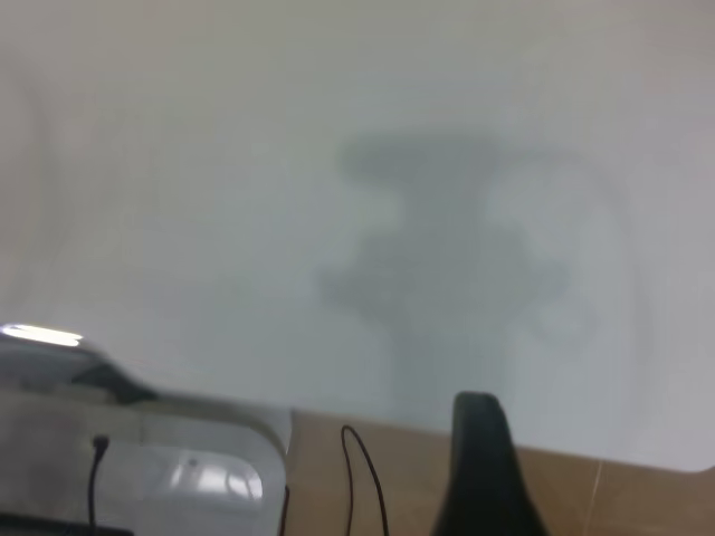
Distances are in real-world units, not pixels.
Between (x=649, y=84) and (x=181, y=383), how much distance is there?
1.142 feet

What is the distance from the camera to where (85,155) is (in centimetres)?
41.0

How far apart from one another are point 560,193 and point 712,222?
0.102 metres

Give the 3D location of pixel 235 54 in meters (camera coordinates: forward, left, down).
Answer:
(0.405, 0.069, -0.130)

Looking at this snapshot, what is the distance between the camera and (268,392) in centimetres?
44.2

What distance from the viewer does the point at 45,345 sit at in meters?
0.428

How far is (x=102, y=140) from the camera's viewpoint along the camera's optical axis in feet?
1.341

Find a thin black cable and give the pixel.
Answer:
(375, 482)

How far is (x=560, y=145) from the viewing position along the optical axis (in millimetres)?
426

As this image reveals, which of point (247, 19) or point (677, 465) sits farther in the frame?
point (677, 465)

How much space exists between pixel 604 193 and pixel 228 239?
239 millimetres

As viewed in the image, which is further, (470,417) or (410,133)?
(410,133)

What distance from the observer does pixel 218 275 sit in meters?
0.427

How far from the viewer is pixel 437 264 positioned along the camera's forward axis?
1.426 feet

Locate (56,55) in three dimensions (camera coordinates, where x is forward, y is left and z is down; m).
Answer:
(0.399, 0.171, -0.127)

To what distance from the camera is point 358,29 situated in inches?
16.01

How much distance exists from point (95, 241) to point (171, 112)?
0.092 m

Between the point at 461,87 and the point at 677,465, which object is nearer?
the point at 461,87
